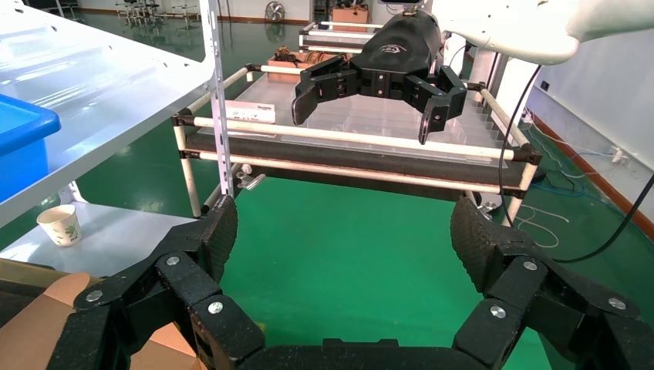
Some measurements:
Of the two, the box near [46, 324] and the paper cup near [60, 224], which is closest to the camera?

box

Of the two, pixel [606, 119] and pixel [257, 73], which is closest to the camera?

pixel [257, 73]

Of the two, pixel [305, 293] and pixel [625, 89], which is closest to the camera?

pixel [305, 293]

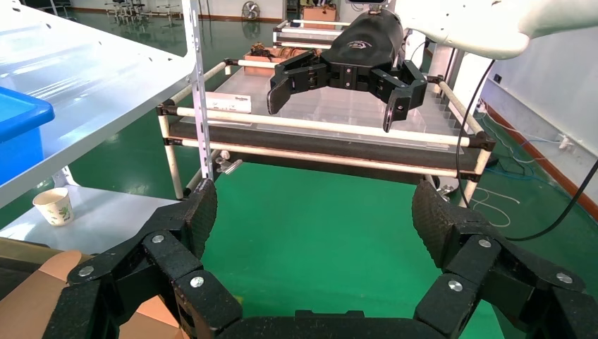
Of the two, pixel [53, 150] and the pipe rack near [317, 127], which is closest to the camera?

pixel [53, 150]

Of the two, pixel [316, 268] and pixel [93, 220], which is closest to the camera?

pixel [316, 268]

Of the two, pixel [539, 120] and pixel [122, 56], which is closest to the camera?

pixel [122, 56]

